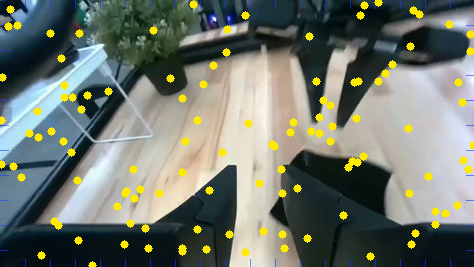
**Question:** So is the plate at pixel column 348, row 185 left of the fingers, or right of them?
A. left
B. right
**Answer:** B.

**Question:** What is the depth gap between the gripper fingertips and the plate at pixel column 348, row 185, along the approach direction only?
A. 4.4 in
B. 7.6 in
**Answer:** A.

